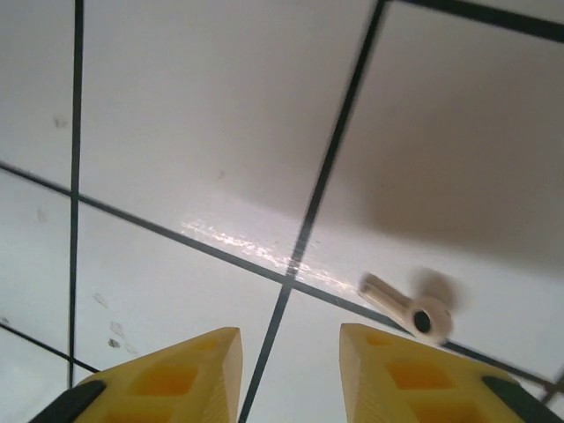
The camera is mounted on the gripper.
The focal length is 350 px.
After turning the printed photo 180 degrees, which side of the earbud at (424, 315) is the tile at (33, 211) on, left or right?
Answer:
right
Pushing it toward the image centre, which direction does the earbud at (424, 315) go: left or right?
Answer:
left
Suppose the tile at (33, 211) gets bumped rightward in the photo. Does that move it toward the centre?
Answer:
yes
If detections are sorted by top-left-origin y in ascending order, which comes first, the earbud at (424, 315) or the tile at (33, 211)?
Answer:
the tile
